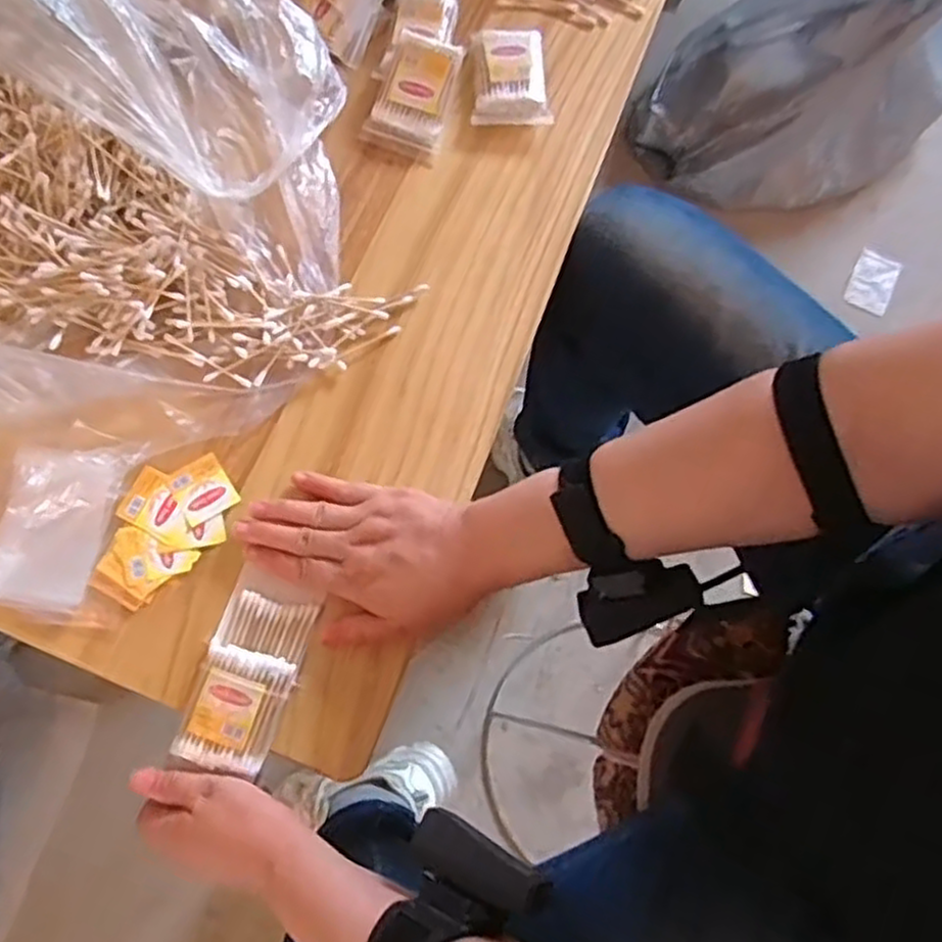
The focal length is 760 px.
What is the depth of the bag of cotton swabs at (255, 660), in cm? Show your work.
Opposite edges: (282, 580), (211, 771)
Physical span: about 13.3 cm
Span in the image = sqrt((282 - 211)^2 + (771 - 580)^2) = 204 px
Depth = focal length * physical span / span in the image = 760 * 13.3 / 204 = 49.5 cm
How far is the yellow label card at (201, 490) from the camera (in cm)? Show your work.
Opposite edges: (178, 507), (230, 479)
Physical span: about 4.2 cm
Span in the image = sqrt((230 - 178)^2 + (507 - 479)^2) = 59 px
Depth = focal length * physical span / span in the image = 760 * 4.2 / 59 = 54.1 cm
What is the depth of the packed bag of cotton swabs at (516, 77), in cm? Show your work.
Opposite edges: (511, 29), (511, 126)
Physical span: about 8.0 cm
Span in the image = 126 - 29 = 97 px
Depth = focal length * physical span / span in the image = 760 * 8.0 / 97 = 62.7 cm
